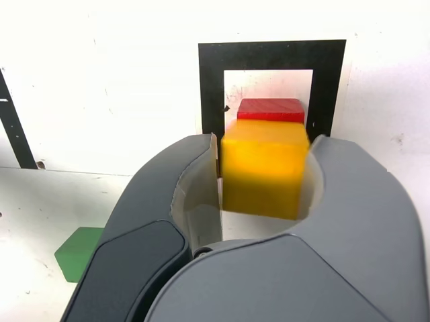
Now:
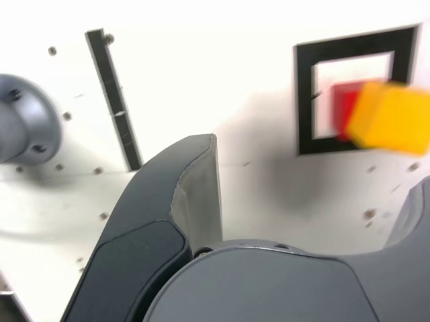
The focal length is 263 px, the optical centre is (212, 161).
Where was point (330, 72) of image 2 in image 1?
[242, 82]
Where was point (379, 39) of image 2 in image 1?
[302, 48]
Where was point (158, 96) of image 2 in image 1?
[45, 85]
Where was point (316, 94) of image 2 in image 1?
[226, 108]
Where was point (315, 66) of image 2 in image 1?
[225, 73]
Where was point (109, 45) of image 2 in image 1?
out of view
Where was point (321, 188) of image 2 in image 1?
[233, 217]
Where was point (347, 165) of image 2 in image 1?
hidden
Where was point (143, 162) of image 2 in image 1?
[35, 161]
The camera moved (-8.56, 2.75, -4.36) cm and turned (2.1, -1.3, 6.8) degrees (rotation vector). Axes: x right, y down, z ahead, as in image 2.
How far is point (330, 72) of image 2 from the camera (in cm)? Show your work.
In image 1: (242, 82)
Lens distortion: small
Without the rotation = (242, 82) rotated by (-2.1, 1.3, -6.8) degrees = (239, 89)
Disparity in x = 239 - 330 = -91 px
Pixels from centre = 239 - 212 = 27 px
Depth = (focal length * move right - pixels from centre * move ahead) / disparity = (263 * (-8.56) - 27 * (-4.36)) / (-91) = (-2251.28 - (-117.72)) / (-91) = -2133.56 / (-91) = 23.4 cm
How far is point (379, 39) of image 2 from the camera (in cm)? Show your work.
In image 1: (302, 48)
Lens distortion: small
Without the rotation = (302, 48) rotated by (-2.1, 1.3, -6.8) degrees = (294, 48)
Disparity in x = 294 - 379 = -85 px
Pixels from centre = 294 - 212 = 82 px
Depth = (focal length * move right - pixels from centre * move ahead) / disparity = (263 * (-8.56) - 82 * (-4.36)) / (-85) = (-2251.28 - (-357.52)) / (-85) = -1893.76 / (-85) = 22.3 cm
